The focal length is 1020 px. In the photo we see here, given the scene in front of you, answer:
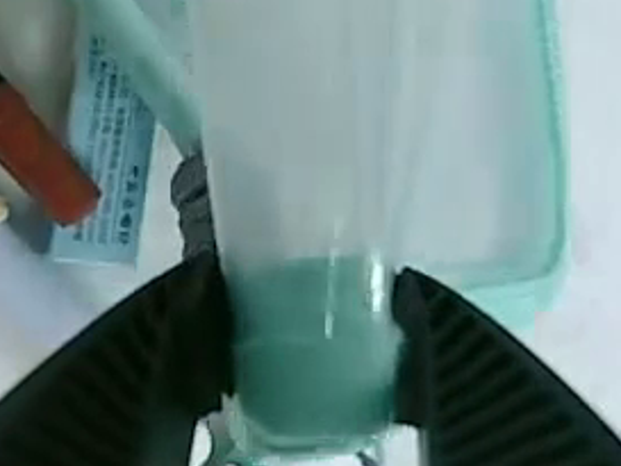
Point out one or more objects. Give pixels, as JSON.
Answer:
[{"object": "pouch", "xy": [371, 42]}]

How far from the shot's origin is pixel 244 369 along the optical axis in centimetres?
13.0

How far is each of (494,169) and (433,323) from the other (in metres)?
0.109

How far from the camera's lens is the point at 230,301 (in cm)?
13.2

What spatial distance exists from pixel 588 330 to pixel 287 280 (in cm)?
12.9

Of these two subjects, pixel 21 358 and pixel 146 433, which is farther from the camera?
pixel 21 358

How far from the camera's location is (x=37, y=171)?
0.544 feet

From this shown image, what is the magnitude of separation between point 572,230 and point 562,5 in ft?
0.169

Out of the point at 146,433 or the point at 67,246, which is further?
the point at 67,246

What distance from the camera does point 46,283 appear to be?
177mm

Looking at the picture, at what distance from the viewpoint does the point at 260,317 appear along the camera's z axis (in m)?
0.130

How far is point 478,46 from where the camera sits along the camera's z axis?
220mm

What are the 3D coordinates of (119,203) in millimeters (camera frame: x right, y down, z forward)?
(-32, -5, 176)

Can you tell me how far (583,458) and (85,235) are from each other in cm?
10.3

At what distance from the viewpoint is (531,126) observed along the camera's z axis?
0.228 metres

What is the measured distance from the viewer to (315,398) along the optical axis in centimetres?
12.8

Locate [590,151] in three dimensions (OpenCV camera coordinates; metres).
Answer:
(0.065, -0.019, 0.235)

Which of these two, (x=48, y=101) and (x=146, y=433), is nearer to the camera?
(x=146, y=433)
